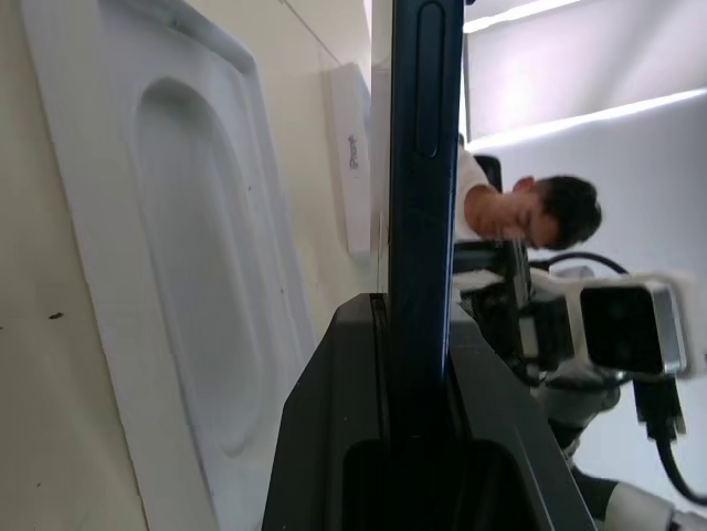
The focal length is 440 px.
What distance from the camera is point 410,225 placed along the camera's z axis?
0.063m

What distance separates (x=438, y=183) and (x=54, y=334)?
102 mm

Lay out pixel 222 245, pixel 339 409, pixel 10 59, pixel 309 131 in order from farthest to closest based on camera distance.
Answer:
1. pixel 309 131
2. pixel 222 245
3. pixel 10 59
4. pixel 339 409

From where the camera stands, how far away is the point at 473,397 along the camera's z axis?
0.062m

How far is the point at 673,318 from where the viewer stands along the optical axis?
0.185m

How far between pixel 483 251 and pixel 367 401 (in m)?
0.186

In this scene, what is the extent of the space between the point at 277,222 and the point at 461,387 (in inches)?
6.65

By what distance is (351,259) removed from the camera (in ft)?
1.296

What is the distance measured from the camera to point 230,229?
0.187 metres

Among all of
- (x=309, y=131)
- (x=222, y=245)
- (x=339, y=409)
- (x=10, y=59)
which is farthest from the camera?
(x=309, y=131)

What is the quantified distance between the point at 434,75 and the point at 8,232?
0.101 meters

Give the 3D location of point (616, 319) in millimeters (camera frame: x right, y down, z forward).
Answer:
(123, 23, 201)

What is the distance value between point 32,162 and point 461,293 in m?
0.200

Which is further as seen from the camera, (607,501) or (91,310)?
(607,501)

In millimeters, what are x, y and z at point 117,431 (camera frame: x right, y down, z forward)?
(-65, 45, 119)

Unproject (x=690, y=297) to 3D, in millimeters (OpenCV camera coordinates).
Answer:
(145, 12, 185)

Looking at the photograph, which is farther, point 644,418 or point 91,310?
point 644,418

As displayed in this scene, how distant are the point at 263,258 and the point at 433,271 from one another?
15.4 cm

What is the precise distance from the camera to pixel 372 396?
6.3 centimetres

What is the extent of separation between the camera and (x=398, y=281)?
0.063 metres

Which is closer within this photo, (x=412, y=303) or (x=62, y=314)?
(x=412, y=303)

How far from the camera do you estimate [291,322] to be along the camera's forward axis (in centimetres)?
22.0

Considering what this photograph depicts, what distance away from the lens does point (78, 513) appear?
106 mm
